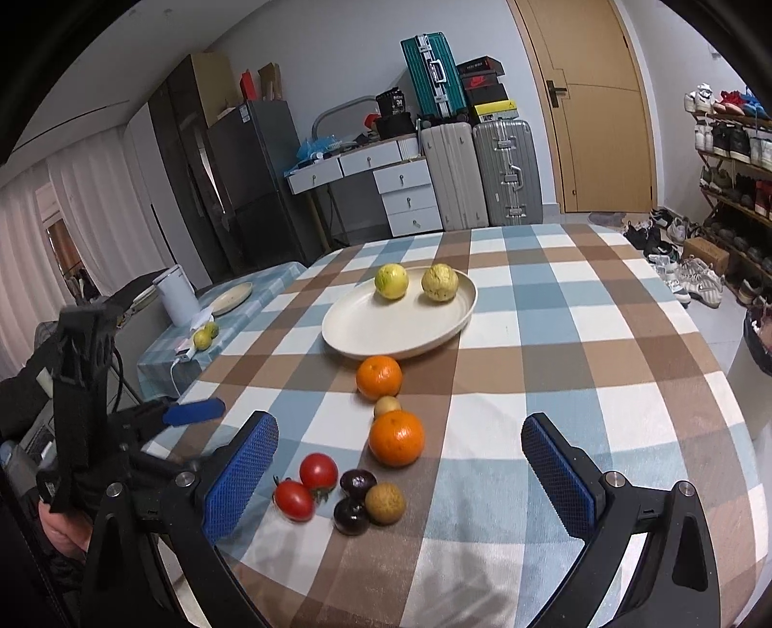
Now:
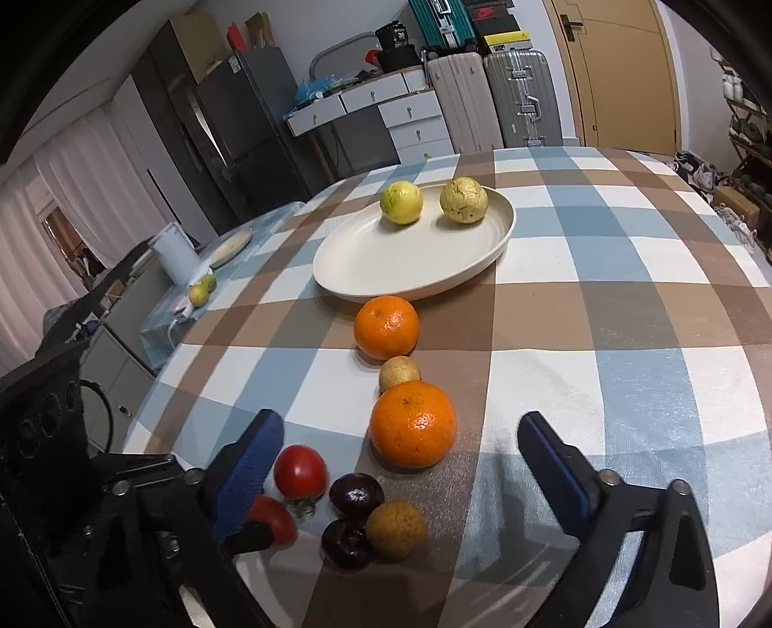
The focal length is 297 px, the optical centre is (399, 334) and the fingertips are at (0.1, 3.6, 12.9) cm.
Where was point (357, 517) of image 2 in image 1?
[358, 497]
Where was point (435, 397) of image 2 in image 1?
[412, 419]
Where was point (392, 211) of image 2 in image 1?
[384, 289]
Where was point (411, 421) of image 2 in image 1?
[396, 431]
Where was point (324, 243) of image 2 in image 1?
[329, 311]
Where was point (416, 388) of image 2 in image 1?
[400, 413]
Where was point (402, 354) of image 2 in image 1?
[390, 395]
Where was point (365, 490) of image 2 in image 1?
[365, 478]
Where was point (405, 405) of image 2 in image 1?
[393, 422]
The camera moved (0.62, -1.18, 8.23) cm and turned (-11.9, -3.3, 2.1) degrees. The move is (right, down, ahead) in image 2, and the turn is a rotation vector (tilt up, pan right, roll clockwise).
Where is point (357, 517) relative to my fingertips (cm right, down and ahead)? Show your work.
Same point in image 1: (358, 497)
Lens distortion: noticeable, but triangulation still works here
Corrected for the turn = (358, 497) rotated by (11.9, 3.3, -2.1) degrees = (382, 424)
Shift in y = 424 - 517 = -93 px
Pixels from centre = 424 - 334 = 90 px
Depth = (focal length × move down - pixels from centre × move ahead) / shift = (297 × (-1.18) - 90 × 8.23) / (-93) = (-350.46 - 740.7) / (-93) = -1091.16 / (-93) = 11.7 cm
Right of the camera ≈ -2.0 cm
Down from the camera ≈ 8.4 cm
Offset = (right, down, depth) - fingertips = (-2.0, 8.4, 11.7) - (0.1, 3.6, 12.9) = (-2.1, 4.8, -1.2) cm
Is that point where the fingertips would close? no
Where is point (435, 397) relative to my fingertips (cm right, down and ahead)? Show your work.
Same point in image 1: (412, 419)
Lens distortion: small
Corrected for the turn = (412, 419) rotated by (11.9, 3.3, -2.1) degrees = (430, 355)
Shift in y = 355 - 397 = -42 px
Pixels from centre = 355 - 334 = 21 px
Depth = (focal length × move down - pixels from centre × move ahead) / shift = (297 × (-1.18) - 21 × 8.23) / (-42) = (-350.46 - 172.83) / (-42) = -523.29 / (-42) = 12.5 cm
Right of the camera = (x - centre x) × depth / focal length = (435 - 399) × 12.5 / 297 = 1.5 cm
Down from the camera = (y - centre y) × depth / focal length = (397 - 334) × 12.5 / 297 = 2.7 cm
Offset = (right, down, depth) - fingertips = (1.5, 2.7, 12.5) - (0.1, 3.6, 12.9) = (1.4, -0.9, -0.4) cm
Is that point where the fingertips would close? maybe
